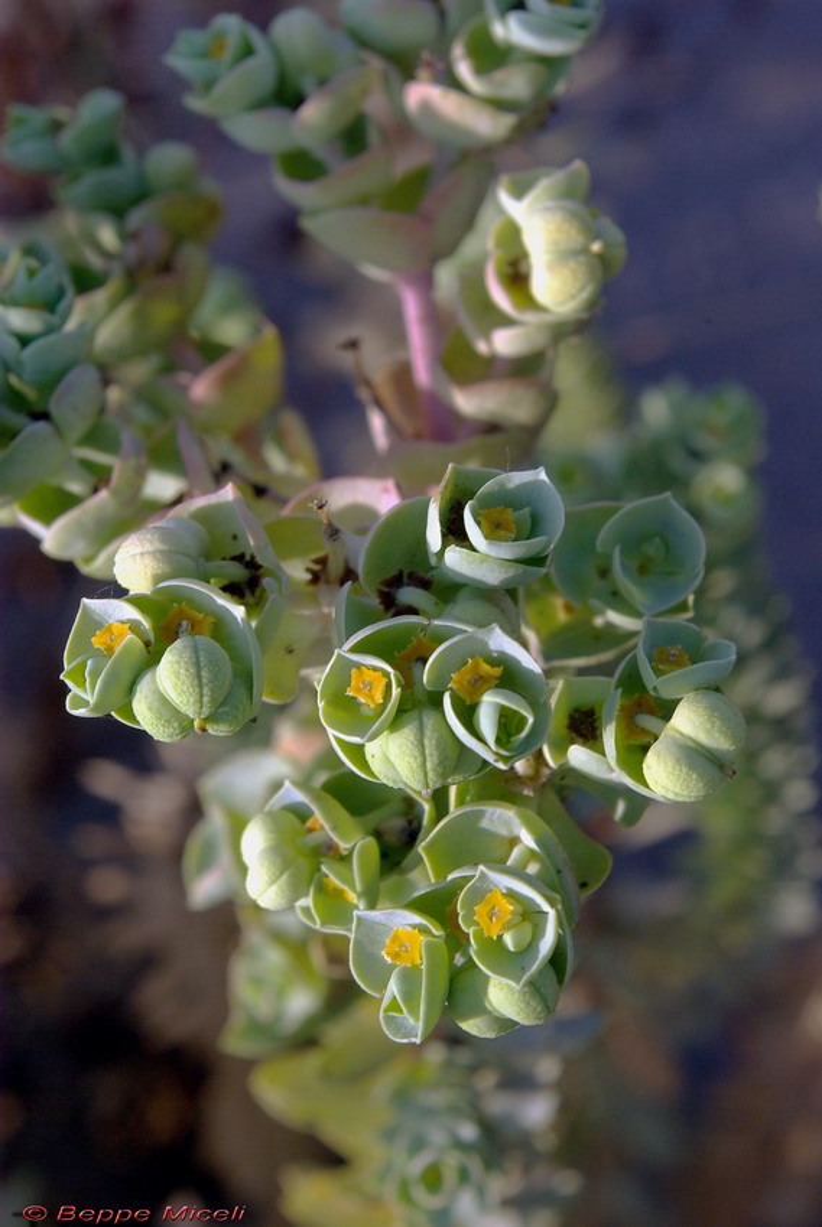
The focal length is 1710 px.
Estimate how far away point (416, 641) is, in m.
0.10
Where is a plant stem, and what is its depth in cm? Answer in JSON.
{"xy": [425, 352], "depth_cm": 13.1}
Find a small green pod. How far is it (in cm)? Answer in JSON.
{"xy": [195, 674], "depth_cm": 9.1}
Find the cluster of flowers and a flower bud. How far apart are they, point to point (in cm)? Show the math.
Cluster of flowers: at (428, 713), depth ≈ 9.3 cm
Flower bud: at (494, 526), depth ≈ 9.7 cm
Difference across the image ≈ 1.1 cm
Depth difference = 9.7 - 9.3 = 0.4 cm
Total distance = √(difference across the image² + depth difference²) = √(1.1² + 0.4²) = 1.2 cm
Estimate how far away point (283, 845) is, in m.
0.10
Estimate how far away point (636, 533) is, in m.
0.11
